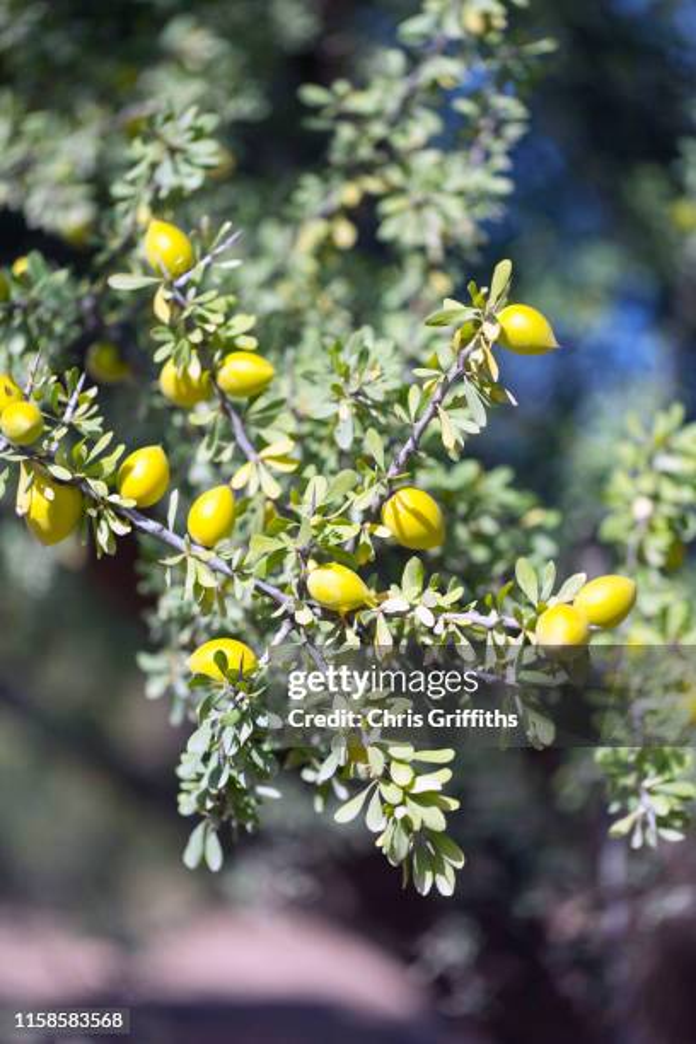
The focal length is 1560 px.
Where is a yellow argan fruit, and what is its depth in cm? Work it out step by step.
Position in the image: (50, 507)
Opposite edges: (24, 469), (69, 534)
Span in pixels = sqrt((69 - 24)^2 + (534 - 469)^2) = 79 px
Physical span: about 3.2 cm
Distance from the camera = focal length * physical span / span in pixels = 1560 * 3.2 / 79 = 63.2 cm
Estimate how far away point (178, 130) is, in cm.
78.7
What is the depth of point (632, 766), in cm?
75.3
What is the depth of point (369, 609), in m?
0.637
